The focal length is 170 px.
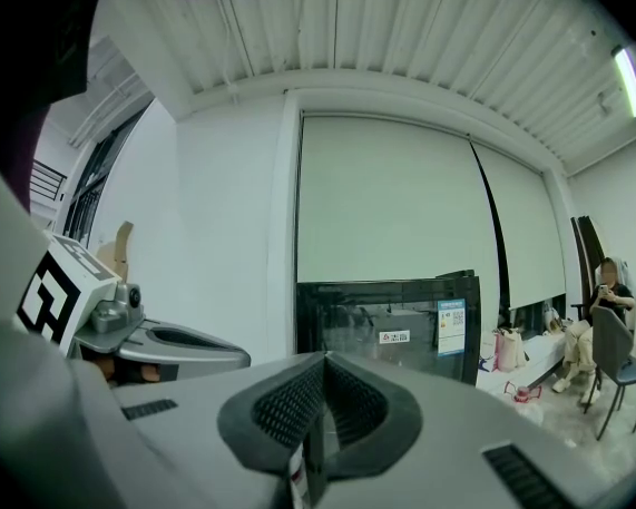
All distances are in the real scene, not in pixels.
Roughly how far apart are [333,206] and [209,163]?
0.97 meters

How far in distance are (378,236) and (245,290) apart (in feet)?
2.89

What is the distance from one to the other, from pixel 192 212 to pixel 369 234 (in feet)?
3.93

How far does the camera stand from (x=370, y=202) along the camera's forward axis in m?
1.13

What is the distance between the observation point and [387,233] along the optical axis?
1.08 metres

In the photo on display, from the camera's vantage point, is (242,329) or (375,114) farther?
(375,114)

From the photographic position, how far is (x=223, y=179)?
101.7cm

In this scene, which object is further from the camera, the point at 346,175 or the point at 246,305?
the point at 346,175

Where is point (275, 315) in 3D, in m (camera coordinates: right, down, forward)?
(-0.217, 0.309, 0.809)

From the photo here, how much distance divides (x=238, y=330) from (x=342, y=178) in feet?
3.90

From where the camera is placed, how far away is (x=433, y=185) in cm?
116.5

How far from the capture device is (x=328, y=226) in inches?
42.91

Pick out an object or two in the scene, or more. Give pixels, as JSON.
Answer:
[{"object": "fridge", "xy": [389, 313]}]

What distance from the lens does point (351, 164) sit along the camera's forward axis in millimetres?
1196

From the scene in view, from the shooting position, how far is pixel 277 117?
44.28 inches

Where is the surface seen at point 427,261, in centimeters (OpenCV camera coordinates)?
(76.9, 3.9, 105.6)

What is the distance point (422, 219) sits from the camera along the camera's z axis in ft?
3.64
